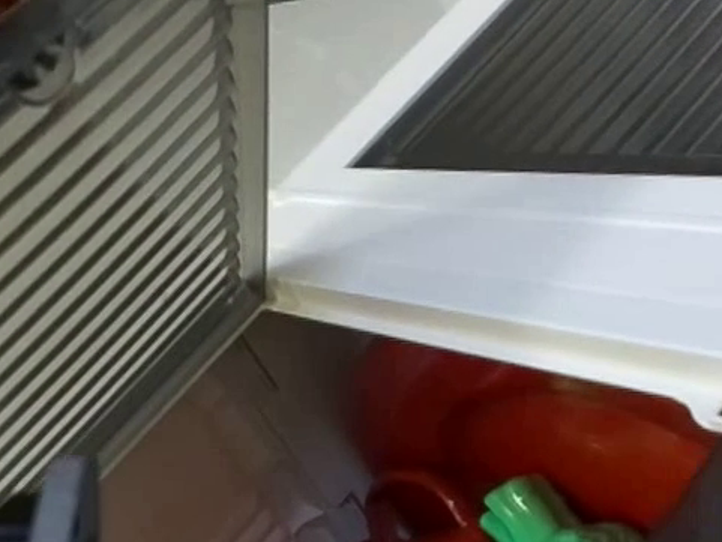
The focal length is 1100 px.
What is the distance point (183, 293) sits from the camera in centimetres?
35.5

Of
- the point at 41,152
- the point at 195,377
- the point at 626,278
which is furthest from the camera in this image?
the point at 195,377

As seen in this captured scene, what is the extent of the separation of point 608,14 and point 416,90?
7.3 cm

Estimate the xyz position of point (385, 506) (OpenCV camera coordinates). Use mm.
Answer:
(10, 100, 468)

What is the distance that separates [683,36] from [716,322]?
14.4 cm

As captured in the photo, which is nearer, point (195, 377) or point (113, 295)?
point (113, 295)

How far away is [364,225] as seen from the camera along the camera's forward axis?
371mm

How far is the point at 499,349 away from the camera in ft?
1.00

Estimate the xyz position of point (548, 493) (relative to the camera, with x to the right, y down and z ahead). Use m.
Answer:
(0.067, 0.081, 0.407)

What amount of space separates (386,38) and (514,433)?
2.792 feet

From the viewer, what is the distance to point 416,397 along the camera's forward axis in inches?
16.20

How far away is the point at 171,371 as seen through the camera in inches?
15.12

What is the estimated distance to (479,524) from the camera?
424 millimetres

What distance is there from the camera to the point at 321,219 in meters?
0.39

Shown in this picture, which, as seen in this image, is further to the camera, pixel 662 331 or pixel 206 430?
pixel 206 430

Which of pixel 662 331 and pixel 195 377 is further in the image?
pixel 195 377

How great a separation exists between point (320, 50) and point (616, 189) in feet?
3.17

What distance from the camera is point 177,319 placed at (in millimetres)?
365

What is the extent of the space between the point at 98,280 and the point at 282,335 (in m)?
0.14

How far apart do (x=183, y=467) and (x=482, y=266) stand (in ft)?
0.53

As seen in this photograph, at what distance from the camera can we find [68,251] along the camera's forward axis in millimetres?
276

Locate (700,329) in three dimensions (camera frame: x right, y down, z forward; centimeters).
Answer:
(7.5, 1.4, 26.4)

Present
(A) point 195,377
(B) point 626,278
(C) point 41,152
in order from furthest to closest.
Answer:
(A) point 195,377, (B) point 626,278, (C) point 41,152
